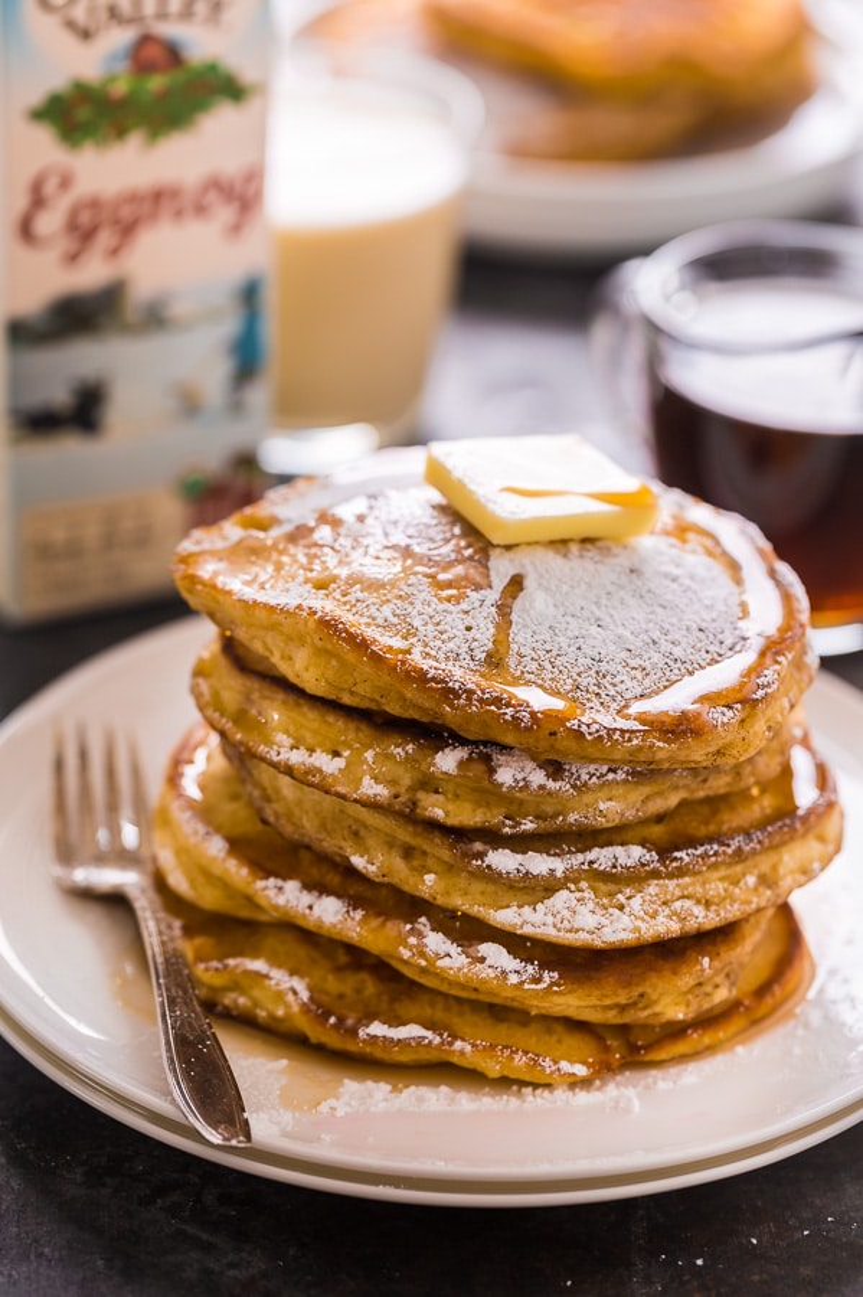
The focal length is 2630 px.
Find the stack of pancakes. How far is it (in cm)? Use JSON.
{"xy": [490, 780], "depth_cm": 52.5}
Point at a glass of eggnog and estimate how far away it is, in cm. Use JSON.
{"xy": [362, 231], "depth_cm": 81.8}
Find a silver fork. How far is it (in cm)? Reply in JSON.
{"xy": [128, 875], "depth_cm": 59.0}
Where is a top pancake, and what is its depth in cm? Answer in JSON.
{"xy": [512, 620], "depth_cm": 54.5}
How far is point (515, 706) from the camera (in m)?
0.518
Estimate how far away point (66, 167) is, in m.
0.703
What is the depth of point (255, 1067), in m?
0.539
